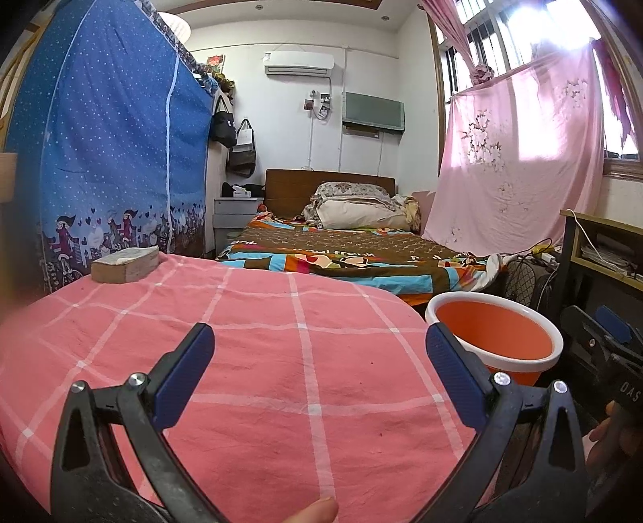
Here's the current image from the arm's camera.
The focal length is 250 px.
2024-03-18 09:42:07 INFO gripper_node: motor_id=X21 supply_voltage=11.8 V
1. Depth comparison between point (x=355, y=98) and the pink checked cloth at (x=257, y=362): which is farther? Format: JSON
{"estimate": "point (x=355, y=98)"}
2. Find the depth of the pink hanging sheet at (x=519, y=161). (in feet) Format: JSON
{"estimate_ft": 3.1}
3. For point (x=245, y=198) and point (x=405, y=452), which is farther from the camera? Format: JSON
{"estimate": "point (x=245, y=198)"}
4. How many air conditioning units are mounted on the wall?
One
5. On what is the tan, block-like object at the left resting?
On the pink checked cloth
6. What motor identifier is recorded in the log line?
The recorded motor identifier is X21.
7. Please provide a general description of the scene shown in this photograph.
The photograph shows a bedroom with white walls, viewed from above a surface covered with fabric. A bed with patterned bedding stands further back, and fabric hangs at both the left side and the window on the right. Dark gripper jaws with blue pads are visible in the foreground.
